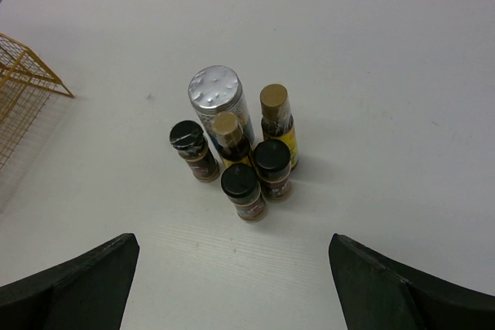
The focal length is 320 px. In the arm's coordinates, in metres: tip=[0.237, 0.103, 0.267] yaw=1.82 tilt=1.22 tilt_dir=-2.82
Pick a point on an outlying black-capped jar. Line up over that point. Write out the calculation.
Outlying black-capped jar: pixel (271, 159)
Where the gripper would land: (276, 286)
Gap right in the picture ≈ 0.008 m
Gap up in the picture ≈ 0.125 m
Picture right, in the arm's axes = (cos(yaw), sin(yaw)) = (cos(1.82), sin(1.82)) = (-0.247, 0.969)
Picture up, in the arm's axes = (-sin(yaw), cos(yaw)) = (-0.969, -0.247)
Move = gap right × picture right + gap up × picture up = 0.008 × (-0.247, 0.969) + 0.125 × (-0.969, -0.247) = (-0.123, -0.023) m
Goal = tip + move = (0.237, 0.103) + (-0.123, -0.023) = (0.114, 0.080) m
Length of the move = √((-0.123)² + (-0.023)²) = 0.125 m
Lined up before the move (within 0.02 m)? 0.125 ≥ 0.02, so no
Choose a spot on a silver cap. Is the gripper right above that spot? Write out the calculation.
Silver cap: pixel (214, 87)
Where the gripper would land: (276, 286)
Gap right in the picture ≈ -0.044 m
Gap up in the picture ≈ 0.192 m
Picture right, in the arm's axes = (cos(yaw), sin(yaw)) = (cos(1.82), sin(1.82)) = (-0.247, 0.969)
Picture up, in the arm's axes = (-sin(yaw), cos(yaw)) = (-0.969, -0.247)
Move = gap right × picture right + gap up × picture up = -0.044 × (-0.247, 0.969) + 0.192 × (-0.969, -0.247) = (-0.175, -0.090) m
Goal = tip + move = (0.237, 0.103) + (-0.175, -0.090) = (0.062, 0.013) m
Length of the move = √((-0.175)² + (-0.090)²) = 0.197 m
Lined up (within 0.02 m)? 0.197 ≥ 0.02, so no
